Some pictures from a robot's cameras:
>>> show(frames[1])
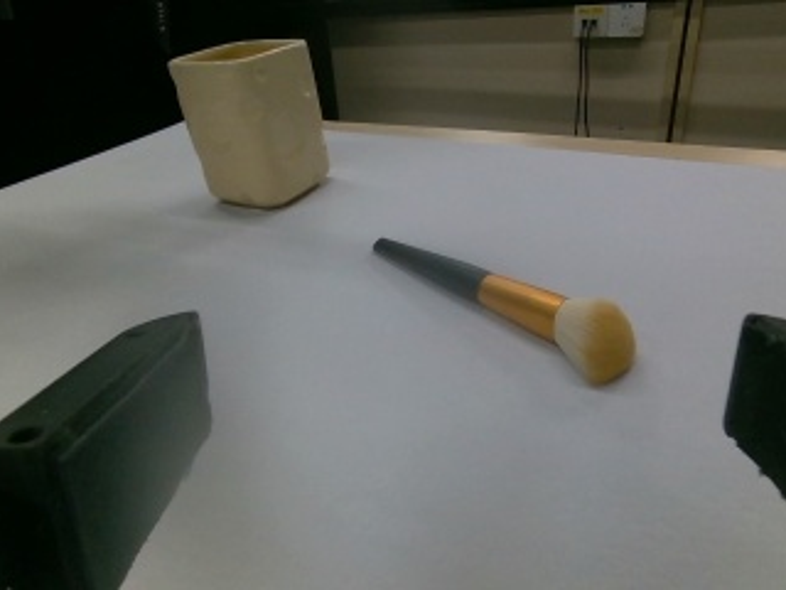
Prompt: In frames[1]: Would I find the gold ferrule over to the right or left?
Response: right

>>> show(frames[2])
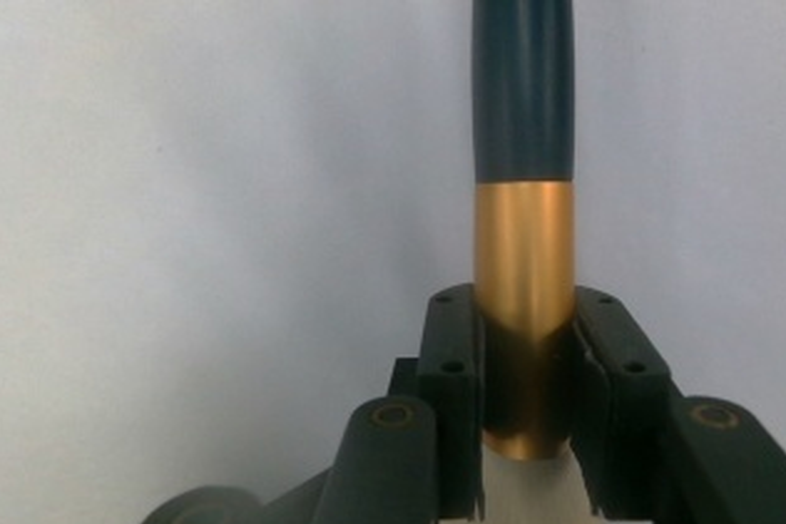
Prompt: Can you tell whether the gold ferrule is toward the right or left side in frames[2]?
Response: right

